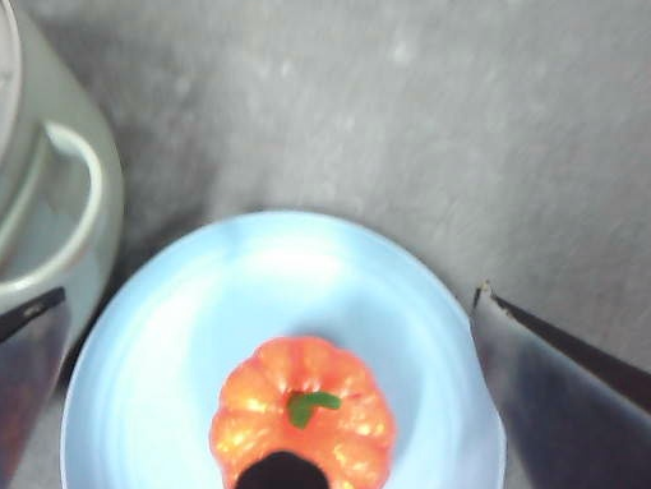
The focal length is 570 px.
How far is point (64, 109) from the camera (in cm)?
24.0
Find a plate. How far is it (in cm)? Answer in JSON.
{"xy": [246, 280], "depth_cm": 30.9}
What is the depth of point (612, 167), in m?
0.320
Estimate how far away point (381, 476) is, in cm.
22.3
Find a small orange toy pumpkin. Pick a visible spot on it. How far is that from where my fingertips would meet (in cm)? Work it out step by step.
Where the fingertips would meet: pixel (272, 303), depth ≈ 13.4 cm
Small orange toy pumpkin: pixel (304, 397), depth ≈ 22.2 cm
Ahead = object depth − fingertip depth = 22.2 − 13.4 = 8.8 cm
Right of the fingertips ≈ 1.2 cm
Down from the fingertips ≈ 5.3 cm
Straight-line distance = √(ahead² + right² + down²) = √(8.8² + 1.2² + 5.3²) = 10.3 cm
